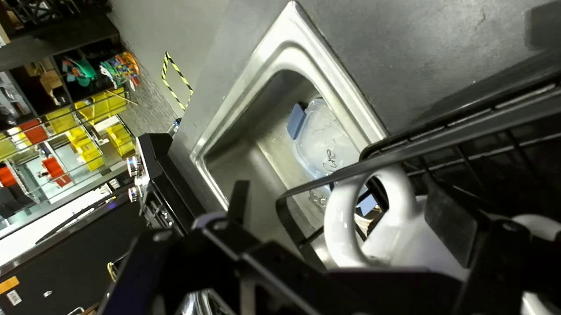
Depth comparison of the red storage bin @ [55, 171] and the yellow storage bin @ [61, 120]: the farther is the red storage bin.
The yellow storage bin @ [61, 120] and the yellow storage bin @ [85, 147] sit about one hundred six centimetres from each other.
